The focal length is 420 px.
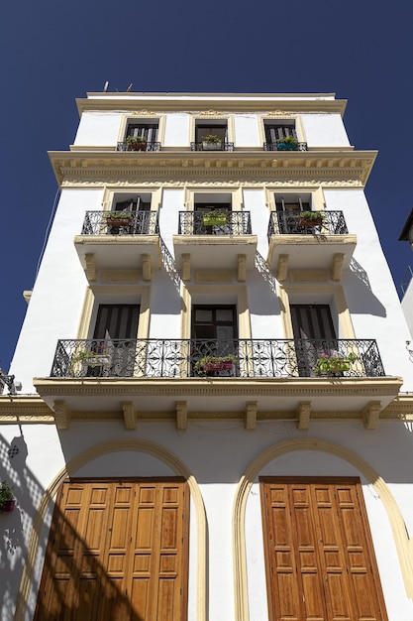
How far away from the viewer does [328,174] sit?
46.8 feet

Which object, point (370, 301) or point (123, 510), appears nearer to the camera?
point (123, 510)

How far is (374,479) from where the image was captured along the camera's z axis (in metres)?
8.82

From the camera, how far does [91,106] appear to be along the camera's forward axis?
16.9 meters

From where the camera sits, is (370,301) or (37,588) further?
(370,301)

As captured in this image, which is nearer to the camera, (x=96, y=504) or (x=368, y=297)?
(x=96, y=504)

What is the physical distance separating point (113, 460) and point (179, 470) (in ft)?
4.84

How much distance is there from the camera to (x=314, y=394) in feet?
29.8

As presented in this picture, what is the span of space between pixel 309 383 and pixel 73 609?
6.18 meters

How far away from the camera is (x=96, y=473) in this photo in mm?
9016

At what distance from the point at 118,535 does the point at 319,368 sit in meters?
5.44

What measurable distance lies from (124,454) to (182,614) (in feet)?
10.3

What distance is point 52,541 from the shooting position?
827 centimetres

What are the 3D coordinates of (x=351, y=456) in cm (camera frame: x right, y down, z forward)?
(312, 315, 908)

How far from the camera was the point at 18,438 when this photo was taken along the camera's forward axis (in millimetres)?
9367

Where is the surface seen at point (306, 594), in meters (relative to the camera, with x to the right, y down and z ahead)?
(1.84, 5.21, 7.72)

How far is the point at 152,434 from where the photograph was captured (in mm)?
9391

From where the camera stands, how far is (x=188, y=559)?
8.02 metres

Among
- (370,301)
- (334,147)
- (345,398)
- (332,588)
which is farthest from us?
(334,147)

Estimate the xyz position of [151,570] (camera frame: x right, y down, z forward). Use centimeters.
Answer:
(-105, 490, 793)

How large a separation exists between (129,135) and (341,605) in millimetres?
15629

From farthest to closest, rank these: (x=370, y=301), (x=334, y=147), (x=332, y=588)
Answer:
(x=334, y=147) → (x=370, y=301) → (x=332, y=588)

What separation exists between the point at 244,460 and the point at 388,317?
17.7 ft
